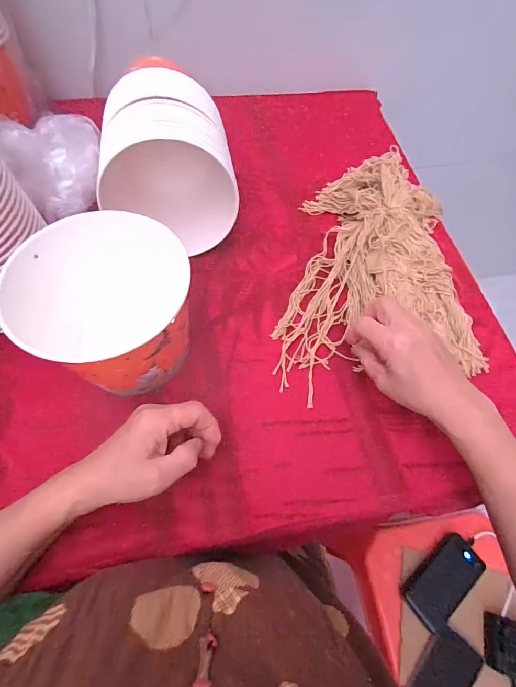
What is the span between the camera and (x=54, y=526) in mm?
260

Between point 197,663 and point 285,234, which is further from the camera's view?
point 285,234

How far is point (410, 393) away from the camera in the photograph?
306 millimetres

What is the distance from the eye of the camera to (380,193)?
502mm

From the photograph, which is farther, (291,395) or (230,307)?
(230,307)

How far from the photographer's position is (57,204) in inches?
15.33

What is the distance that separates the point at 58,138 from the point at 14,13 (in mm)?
364

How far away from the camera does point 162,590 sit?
0.249m

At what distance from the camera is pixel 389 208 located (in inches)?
19.20

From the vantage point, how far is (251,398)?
0.387m

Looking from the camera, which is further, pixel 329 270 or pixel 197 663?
pixel 329 270

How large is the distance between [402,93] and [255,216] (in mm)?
1656

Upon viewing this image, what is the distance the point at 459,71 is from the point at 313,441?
1.906m

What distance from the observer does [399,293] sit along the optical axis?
444 mm

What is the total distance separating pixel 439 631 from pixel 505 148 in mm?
1870

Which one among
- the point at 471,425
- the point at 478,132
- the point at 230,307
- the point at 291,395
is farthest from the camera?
the point at 478,132

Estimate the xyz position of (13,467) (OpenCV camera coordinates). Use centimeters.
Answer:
(-26.0, 13.2, 35.1)

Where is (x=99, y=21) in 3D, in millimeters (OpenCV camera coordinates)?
(-275, -559, 572)

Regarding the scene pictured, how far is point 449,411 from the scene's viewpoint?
11.11 inches

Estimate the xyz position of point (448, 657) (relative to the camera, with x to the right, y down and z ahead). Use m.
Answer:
(0.307, 0.507, 0.533)

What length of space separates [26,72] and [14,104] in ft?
0.191

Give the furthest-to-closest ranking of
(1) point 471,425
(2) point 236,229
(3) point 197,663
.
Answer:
(2) point 236,229 > (1) point 471,425 > (3) point 197,663

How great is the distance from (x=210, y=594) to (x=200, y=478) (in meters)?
0.106
